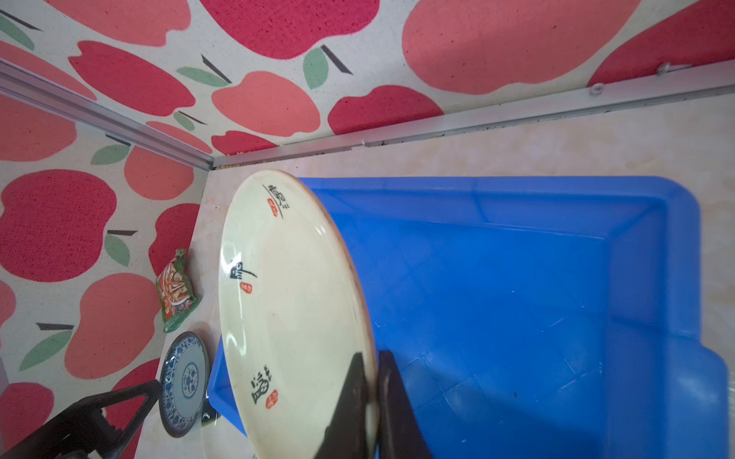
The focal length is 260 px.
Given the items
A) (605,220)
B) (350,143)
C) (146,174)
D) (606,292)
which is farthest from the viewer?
(146,174)

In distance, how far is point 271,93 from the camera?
371 millimetres

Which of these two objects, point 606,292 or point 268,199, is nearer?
point 268,199

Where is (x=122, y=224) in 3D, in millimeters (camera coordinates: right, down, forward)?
(-513, 10, 530)

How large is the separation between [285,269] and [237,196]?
0.164ft

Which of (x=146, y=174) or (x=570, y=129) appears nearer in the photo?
(x=570, y=129)

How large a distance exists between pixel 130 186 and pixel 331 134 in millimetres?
454

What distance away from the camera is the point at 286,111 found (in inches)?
16.01

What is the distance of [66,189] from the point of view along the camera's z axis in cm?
46.6

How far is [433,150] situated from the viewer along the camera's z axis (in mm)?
319

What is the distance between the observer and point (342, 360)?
0.121 m

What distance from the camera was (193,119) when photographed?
47.5 centimetres

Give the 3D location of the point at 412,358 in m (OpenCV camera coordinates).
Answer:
(0.042, 0.135, 0.265)

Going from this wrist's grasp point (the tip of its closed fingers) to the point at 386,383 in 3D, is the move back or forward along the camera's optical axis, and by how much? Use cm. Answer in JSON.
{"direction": "back", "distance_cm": 2.0}

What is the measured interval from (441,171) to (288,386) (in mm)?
250

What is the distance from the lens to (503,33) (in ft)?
0.771

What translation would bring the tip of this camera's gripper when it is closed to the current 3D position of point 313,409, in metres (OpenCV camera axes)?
(-0.030, 0.046, 0.044)

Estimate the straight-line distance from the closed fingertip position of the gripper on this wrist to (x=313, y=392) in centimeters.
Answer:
6.5

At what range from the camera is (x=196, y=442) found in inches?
16.58

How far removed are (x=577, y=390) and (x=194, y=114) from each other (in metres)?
0.624

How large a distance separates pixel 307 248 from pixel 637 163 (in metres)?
0.278

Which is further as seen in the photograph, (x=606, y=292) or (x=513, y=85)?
(x=513, y=85)

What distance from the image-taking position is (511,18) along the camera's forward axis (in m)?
0.223

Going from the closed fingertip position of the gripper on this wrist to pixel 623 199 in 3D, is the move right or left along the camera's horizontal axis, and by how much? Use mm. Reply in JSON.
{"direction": "right", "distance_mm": 145}

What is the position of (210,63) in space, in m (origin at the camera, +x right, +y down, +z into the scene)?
(-0.210, -0.191, 0.335)

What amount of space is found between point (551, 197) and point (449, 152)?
0.512 ft

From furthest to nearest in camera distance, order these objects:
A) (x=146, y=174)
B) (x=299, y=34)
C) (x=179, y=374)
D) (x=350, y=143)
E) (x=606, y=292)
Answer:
1. (x=146, y=174)
2. (x=179, y=374)
3. (x=350, y=143)
4. (x=299, y=34)
5. (x=606, y=292)
